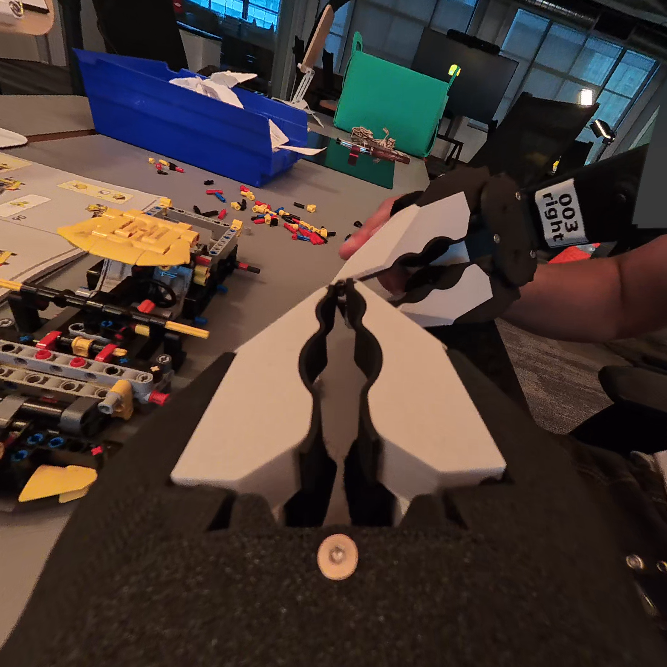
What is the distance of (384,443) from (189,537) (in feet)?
0.12

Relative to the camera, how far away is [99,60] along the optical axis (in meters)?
0.46

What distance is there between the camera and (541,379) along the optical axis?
5.301 feet

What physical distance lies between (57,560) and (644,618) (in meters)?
0.09

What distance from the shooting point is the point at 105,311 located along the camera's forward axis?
19.2 centimetres

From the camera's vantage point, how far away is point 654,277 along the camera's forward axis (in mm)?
325

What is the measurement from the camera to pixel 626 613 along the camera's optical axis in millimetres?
48

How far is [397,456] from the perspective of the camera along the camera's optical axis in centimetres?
6.9

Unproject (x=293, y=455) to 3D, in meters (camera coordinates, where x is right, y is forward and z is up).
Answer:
(-0.008, 0.070, -0.024)

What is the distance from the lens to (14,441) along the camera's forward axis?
145 millimetres

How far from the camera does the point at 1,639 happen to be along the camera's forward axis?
12.3 cm

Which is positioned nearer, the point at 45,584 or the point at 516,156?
the point at 45,584

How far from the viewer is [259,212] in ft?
1.50

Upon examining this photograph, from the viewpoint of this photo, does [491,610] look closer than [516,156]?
Yes

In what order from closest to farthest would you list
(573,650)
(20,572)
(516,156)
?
1. (573,650)
2. (20,572)
3. (516,156)

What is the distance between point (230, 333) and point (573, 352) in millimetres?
2197

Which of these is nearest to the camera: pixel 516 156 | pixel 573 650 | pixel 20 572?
pixel 573 650

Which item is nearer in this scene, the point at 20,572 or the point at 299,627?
the point at 299,627

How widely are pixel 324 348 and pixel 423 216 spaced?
0.356ft

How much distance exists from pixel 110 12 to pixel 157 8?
0.30 meters

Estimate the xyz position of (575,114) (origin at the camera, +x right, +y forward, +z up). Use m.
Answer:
(0.726, 0.971, 0.660)

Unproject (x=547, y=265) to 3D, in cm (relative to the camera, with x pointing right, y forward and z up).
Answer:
(22.4, 34.7, 7.2)

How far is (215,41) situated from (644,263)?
5.72 meters
